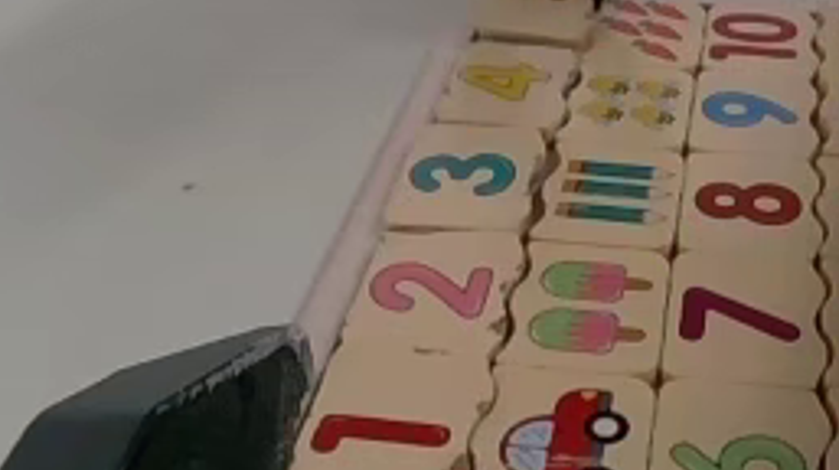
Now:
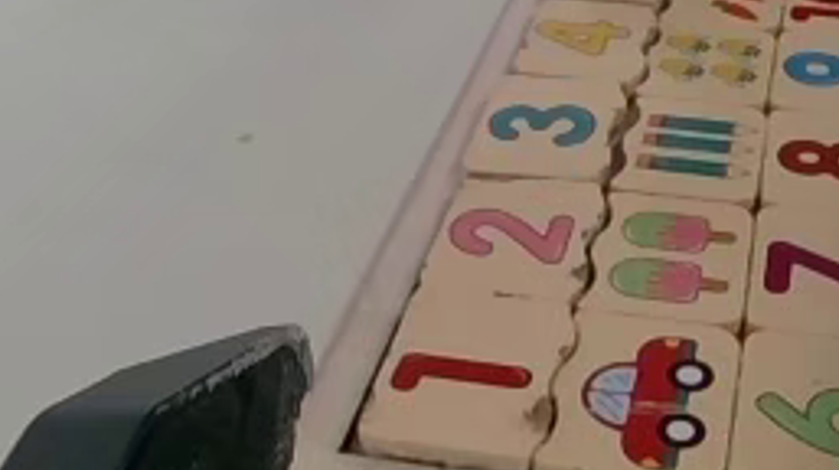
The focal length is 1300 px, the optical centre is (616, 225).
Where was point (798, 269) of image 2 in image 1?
[712, 315]
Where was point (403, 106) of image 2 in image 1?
[343, 149]
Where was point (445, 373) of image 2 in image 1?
[365, 433]
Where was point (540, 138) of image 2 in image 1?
[461, 188]
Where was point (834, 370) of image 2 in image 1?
[745, 417]
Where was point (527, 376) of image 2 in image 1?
[445, 434]
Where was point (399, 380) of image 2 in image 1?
[320, 441]
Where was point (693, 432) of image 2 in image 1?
out of view
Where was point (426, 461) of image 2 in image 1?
out of view
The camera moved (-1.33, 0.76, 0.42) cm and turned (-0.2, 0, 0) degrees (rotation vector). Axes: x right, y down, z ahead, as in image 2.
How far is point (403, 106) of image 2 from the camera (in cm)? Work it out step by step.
In image 1: (343, 149)
Lens distortion: small
Without the rotation = (343, 149) rotated by (0.2, 0, 0) degrees = (343, 144)
Parallax in x = 343 - 403 = -60 px
Pixels from centre = 343 - 616 = -273 px
Depth = (focal length * move right - pixels from centre * move ahead) / parallax = (1300 * (-1.33) - (-273) * 0.42) / (-60) = (-1729 - (-114.66)) / (-60) = -1614.34 / (-60) = 26.9 cm
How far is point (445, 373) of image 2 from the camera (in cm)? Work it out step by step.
In image 1: (365, 433)
Lens distortion: small
Without the rotation = (365, 433) rotated by (0.2, 0, 0) degrees = (365, 428)
Parallax in x = 365 - 445 = -80 px
Pixels from centre = 365 - 616 = -251 px
Depth = (focal length * move right - pixels from centre * move ahead) / parallax = (1300 * (-1.33) - (-251) * 0.42) / (-80) = (-1729 - (-105.42)) / (-80) = -1623.58 / (-80) = 20.3 cm
